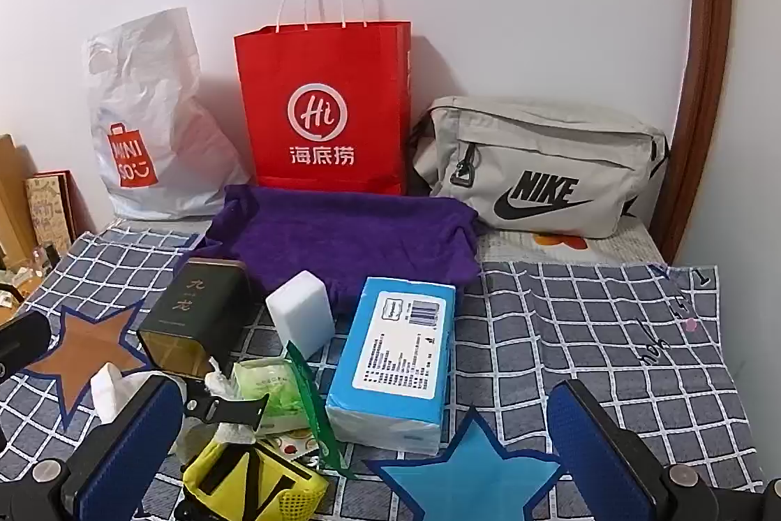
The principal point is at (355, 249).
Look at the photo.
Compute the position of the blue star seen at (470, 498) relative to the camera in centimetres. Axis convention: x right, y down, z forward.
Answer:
(8.1, 18.6, 28.7)
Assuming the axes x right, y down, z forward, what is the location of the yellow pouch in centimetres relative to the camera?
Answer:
(-7.2, 18.0, 28.4)
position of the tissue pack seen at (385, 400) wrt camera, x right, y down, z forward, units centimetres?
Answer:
(1.5, 10.8, 31.1)
